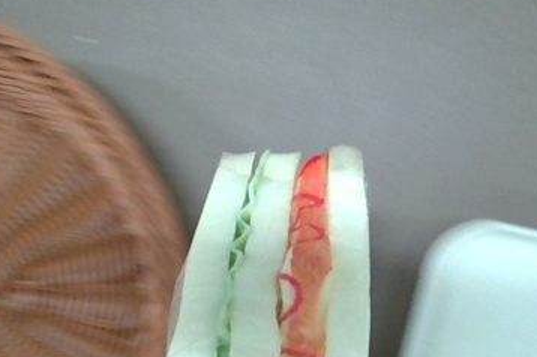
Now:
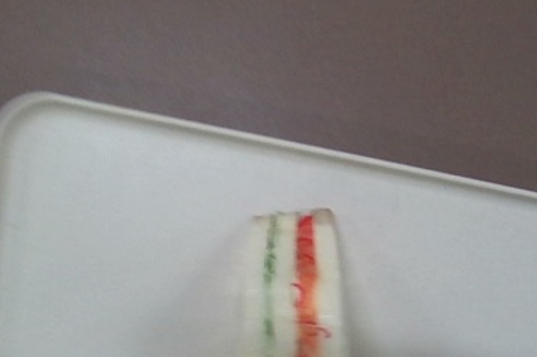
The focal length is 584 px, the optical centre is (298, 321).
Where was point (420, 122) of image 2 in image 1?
out of view
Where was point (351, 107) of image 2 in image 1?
out of view
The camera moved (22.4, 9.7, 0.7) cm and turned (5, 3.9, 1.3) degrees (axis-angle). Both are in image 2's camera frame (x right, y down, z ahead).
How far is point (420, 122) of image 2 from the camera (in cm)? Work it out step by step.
Match in image 1: out of view, so can't triangulate
Depth: about 33.4 cm
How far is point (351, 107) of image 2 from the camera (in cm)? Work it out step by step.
Match in image 1: out of view, so can't triangulate
Depth: about 33.2 cm
